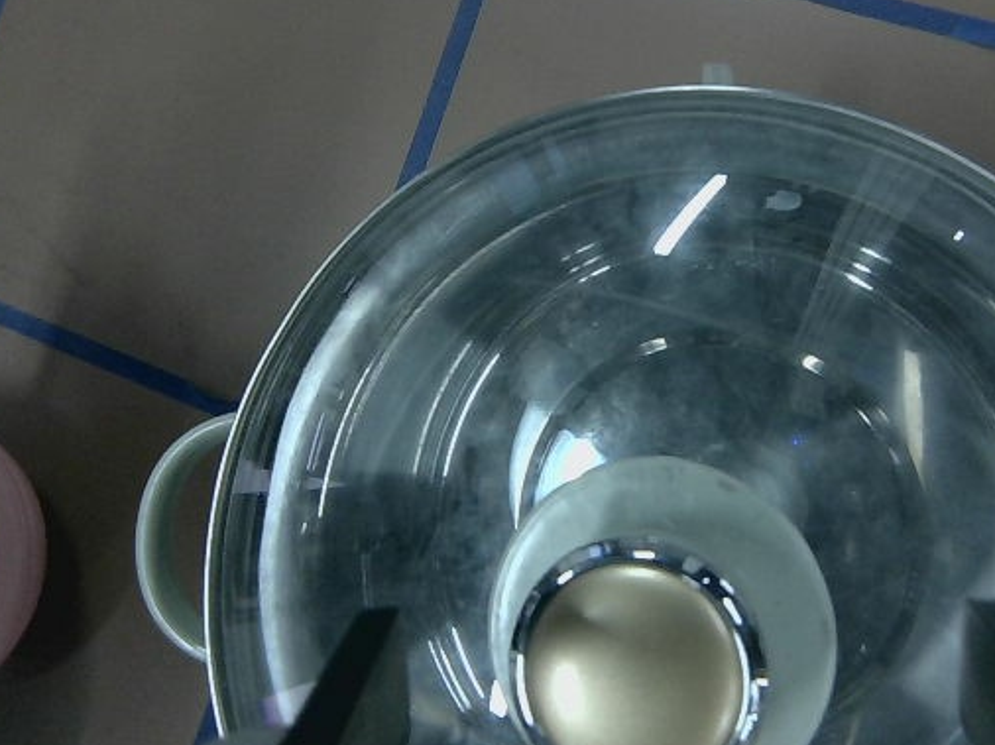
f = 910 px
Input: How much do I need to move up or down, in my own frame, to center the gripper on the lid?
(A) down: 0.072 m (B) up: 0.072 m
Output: B
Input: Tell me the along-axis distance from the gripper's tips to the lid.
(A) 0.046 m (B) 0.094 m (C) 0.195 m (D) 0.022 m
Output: B
